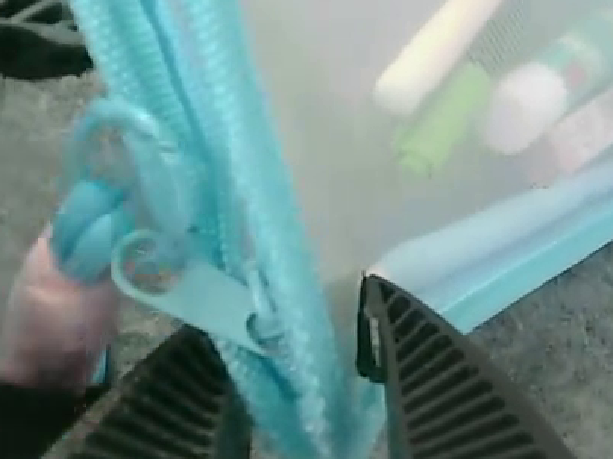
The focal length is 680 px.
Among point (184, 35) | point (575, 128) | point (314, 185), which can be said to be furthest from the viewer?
point (575, 128)

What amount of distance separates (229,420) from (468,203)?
11.9 centimetres

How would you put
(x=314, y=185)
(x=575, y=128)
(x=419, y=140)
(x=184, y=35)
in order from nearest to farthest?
(x=184, y=35) → (x=314, y=185) → (x=419, y=140) → (x=575, y=128)

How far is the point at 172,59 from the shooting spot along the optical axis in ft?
0.310

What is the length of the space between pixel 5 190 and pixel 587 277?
186 millimetres

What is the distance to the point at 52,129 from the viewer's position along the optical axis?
213 millimetres

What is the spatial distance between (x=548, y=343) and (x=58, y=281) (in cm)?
16.5

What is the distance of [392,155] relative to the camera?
0.183 m

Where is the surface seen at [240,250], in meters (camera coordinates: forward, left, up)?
(0.099, 0.009, -0.003)

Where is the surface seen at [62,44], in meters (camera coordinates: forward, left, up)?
(0.116, 0.040, 0.031)

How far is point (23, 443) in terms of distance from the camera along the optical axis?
104mm

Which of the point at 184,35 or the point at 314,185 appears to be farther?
the point at 314,185

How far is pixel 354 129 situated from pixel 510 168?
2.40 inches

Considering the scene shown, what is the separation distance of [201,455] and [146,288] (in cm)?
2.3

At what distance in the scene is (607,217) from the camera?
226 mm

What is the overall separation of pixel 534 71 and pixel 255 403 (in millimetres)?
164

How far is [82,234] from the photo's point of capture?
3.82 inches

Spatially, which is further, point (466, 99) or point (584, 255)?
point (584, 255)

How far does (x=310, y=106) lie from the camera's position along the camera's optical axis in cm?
16.6

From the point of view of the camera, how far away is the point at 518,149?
0.691 feet

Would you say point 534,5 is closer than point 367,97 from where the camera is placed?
No

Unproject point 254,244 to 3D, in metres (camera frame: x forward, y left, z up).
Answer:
(0.097, 0.007, -0.002)

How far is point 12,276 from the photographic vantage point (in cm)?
20.3
